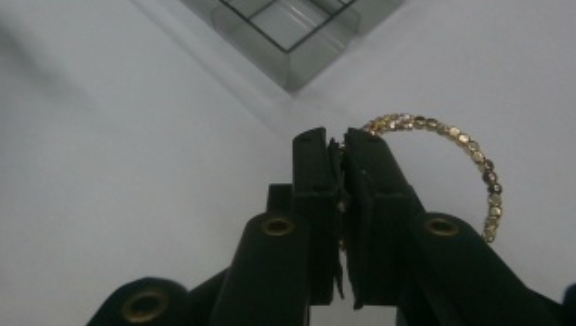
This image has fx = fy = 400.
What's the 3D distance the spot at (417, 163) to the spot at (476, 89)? about 6.6 centimetres
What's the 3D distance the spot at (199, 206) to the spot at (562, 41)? about 25.4 centimetres
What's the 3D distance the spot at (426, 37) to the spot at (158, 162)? about 18.4 centimetres
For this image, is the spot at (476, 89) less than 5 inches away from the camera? no
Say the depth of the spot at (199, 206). about 21.1 centimetres
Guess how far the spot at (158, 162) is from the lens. about 22.0 centimetres
